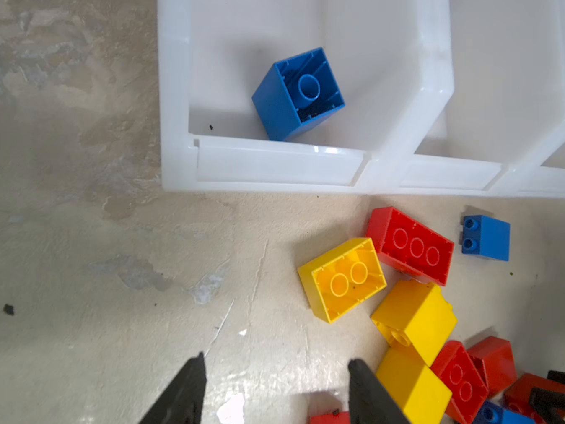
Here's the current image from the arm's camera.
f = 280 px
To tow the long red lego @ (x=410, y=247) over to the small blue plastic brick @ (x=298, y=96), which way should the robot drag it, left or right?
left
In image pixel coordinates, with x growing rightward, does the small blue plastic brick @ (x=298, y=96) have a larger x value than the blue lego @ (x=485, y=232)?
no
Want the blue lego @ (x=485, y=232) closer to the image centre? Push it from which side, left or right?
right
Is the horizontal gap from the long red lego @ (x=410, y=247) to the left edge bigger than half the image width?
yes
